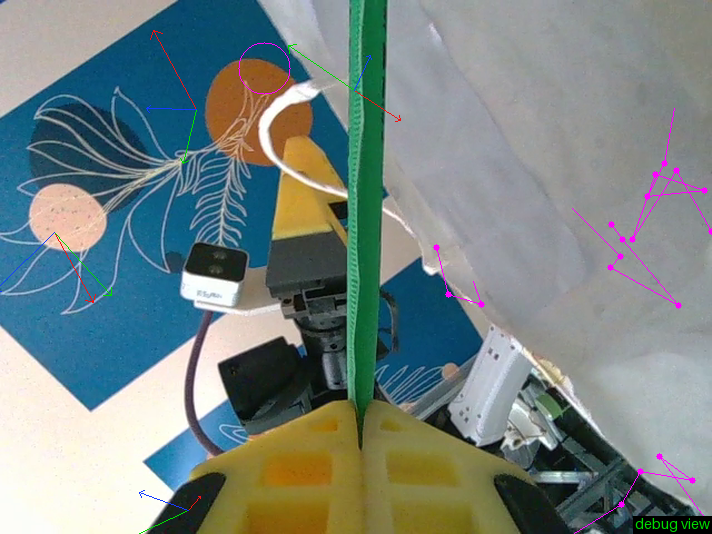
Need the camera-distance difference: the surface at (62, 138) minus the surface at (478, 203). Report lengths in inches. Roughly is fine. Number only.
18
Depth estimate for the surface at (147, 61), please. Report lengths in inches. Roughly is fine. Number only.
25
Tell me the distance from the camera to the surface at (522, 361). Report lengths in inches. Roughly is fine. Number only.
19
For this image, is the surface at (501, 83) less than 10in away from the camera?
Yes
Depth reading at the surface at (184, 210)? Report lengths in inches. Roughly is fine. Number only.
27
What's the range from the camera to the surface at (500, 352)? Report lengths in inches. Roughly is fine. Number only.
19
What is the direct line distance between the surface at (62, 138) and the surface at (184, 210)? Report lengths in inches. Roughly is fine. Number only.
8
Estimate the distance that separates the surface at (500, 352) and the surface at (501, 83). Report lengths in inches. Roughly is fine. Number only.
15
